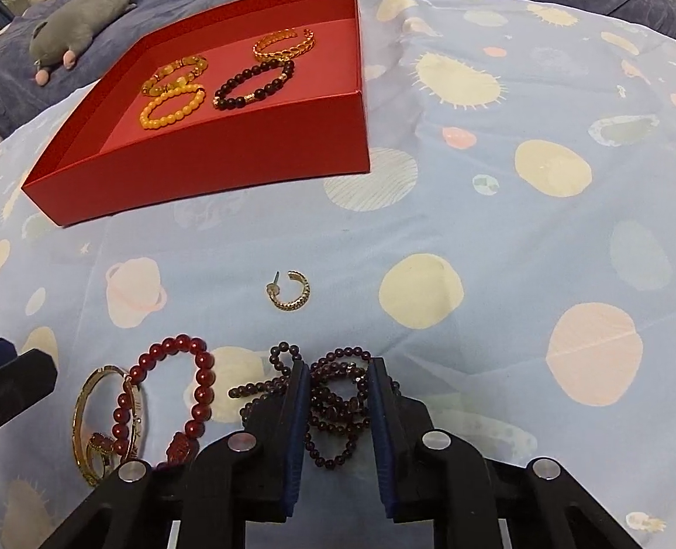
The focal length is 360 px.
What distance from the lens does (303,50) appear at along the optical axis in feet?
0.871

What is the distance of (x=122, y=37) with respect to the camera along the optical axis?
686mm

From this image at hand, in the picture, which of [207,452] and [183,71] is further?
[183,71]

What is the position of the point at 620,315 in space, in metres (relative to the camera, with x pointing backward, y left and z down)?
(-0.121, -0.122, 0.017)

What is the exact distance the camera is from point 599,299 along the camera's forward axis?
12.7 centimetres

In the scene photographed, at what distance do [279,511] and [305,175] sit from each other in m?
0.157

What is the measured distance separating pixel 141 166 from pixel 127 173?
0.012 metres

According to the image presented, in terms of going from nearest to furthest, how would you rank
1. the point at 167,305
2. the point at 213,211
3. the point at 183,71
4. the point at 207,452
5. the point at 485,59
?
the point at 207,452
the point at 167,305
the point at 213,211
the point at 485,59
the point at 183,71

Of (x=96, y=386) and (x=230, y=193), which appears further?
(x=230, y=193)

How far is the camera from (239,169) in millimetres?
178

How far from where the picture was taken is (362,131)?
0.518ft

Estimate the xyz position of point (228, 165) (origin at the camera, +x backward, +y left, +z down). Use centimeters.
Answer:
(-17.6, 5.7, -5.6)

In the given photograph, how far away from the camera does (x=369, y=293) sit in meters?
0.149

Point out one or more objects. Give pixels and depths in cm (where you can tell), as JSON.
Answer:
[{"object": "small gold hoop earring", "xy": [292, 290]}, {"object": "cloth", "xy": [542, 254], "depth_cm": 14.2}]

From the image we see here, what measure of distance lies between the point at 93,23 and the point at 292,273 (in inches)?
46.60

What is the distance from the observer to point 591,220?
14.5 centimetres

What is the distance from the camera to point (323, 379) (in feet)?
0.435

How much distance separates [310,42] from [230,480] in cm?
31.9
